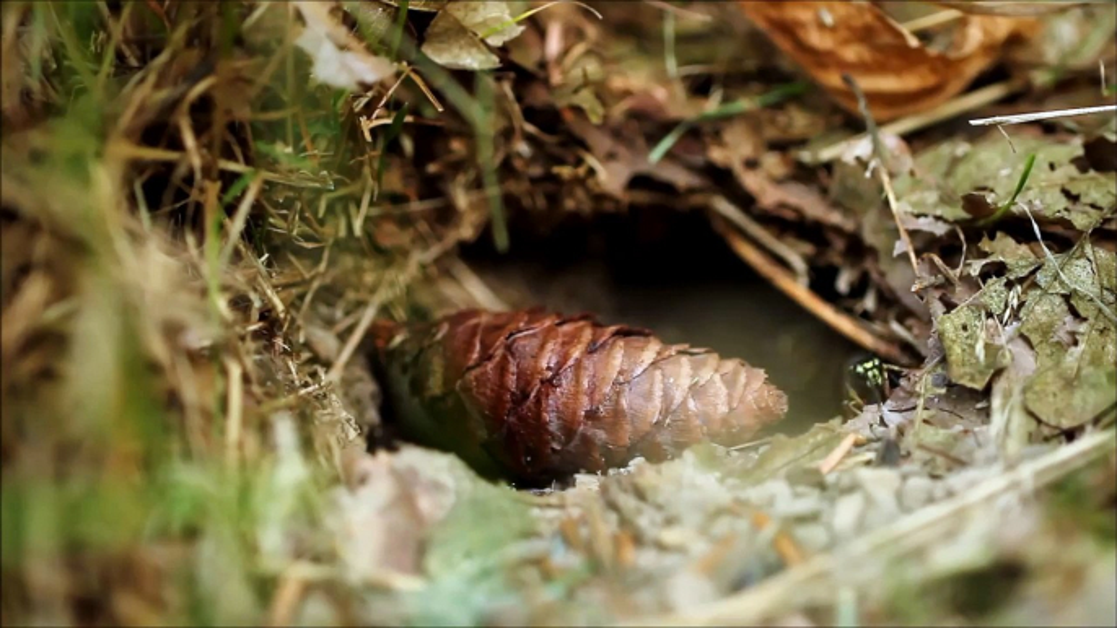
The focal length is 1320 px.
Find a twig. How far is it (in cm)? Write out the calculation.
Location: (919, 119)
Edge pixels: (800, 160), (1025, 82)
Apparent span = √((1025 - 800)² + (160 - 82)²) = 238 px
Actual span ≈ 5.5 cm
Distance = focal length × actual span / apparent span = 1320 × 5.5 / 238 = 30.5 cm
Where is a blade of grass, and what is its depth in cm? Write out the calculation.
Location: (489, 160)
Edge pixels: (479, 74), (500, 251)
Apparent span = √((500 - 479)² + (251 - 74)²) = 178 px
Actual span ≈ 3.9 cm
Distance = focal length × actual span / apparent span = 1320 × 3.9 / 178 = 28.9 cm
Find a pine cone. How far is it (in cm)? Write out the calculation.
Location: (564, 391)
Edge pixels: (381, 378), (785, 410)
Apparent span = √((785 - 381)² + (410 - 378)²) = 405 px
Actual span ≈ 7.8 cm
Distance = focal length × actual span / apparent span = 1320 × 7.8 / 405 = 25.4 cm
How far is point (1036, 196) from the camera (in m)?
0.265
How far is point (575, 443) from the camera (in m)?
0.252
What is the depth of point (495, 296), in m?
0.319
